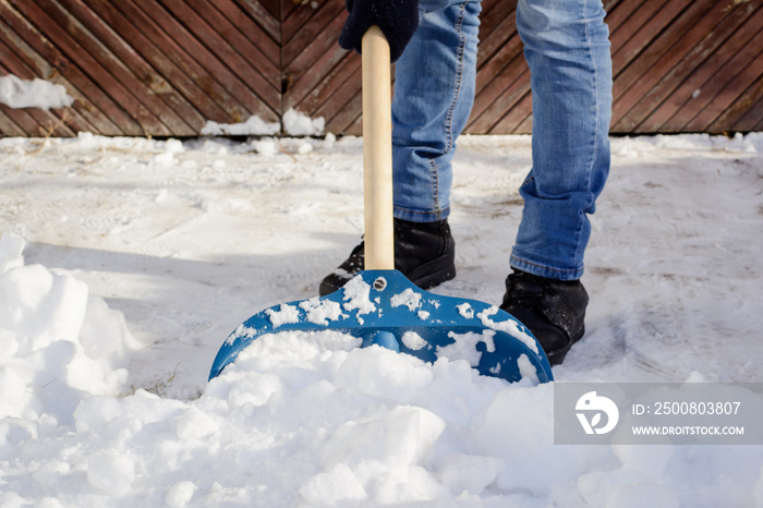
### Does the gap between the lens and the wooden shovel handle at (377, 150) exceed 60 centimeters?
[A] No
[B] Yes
B

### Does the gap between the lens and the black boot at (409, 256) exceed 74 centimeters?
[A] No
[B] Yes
B

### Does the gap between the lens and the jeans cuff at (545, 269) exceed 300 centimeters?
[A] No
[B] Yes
A

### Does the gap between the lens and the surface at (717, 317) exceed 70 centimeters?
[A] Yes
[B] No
A

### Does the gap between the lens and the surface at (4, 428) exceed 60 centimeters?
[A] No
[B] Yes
B

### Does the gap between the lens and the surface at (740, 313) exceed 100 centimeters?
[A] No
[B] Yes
B

